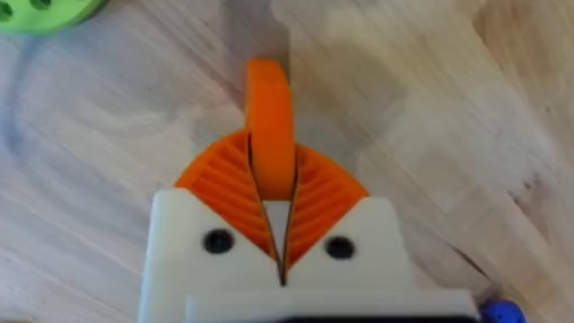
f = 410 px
<question>How much farther away does the table at x=471, y=78 sit than the wedge at x=269, y=128 in centimetres?</question>
<answer>Approximately 9.1 centimetres</answer>
<question>How much farther away does point x=207, y=140 sit than point x=185, y=277 in centimetres?</question>
<answer>Approximately 13.4 centimetres</answer>
<question>How much farther away does point x=104, y=322 sit than point x=31, y=89 in centimetres?</question>
<answer>Approximately 8.8 centimetres</answer>
<question>Tell me the distance from the viewpoint to point x=81, y=58. (in centimetres)</question>
<answer>Approximately 22.2 centimetres</answer>
<question>Would you say point x=401, y=20 lies more than 39 centimetres from where the camera is? Reply YES or NO.</question>
<answer>NO</answer>
<question>Find the distance between the table at x=471, y=78 and the wedge at x=269, y=128. (in centimetres)</question>
<answer>Approximately 16.5 centimetres</answer>
<question>What's the as-the-crow-flies distance from point x=104, y=322 to point x=401, y=20 in centimetres?</question>
<answer>Approximately 30.2 centimetres</answer>
<question>Measure the straight-line distance from point x=521, y=106 to point x=31, y=89. (in centimetres)</question>
<answer>Approximately 31.9 centimetres</answer>
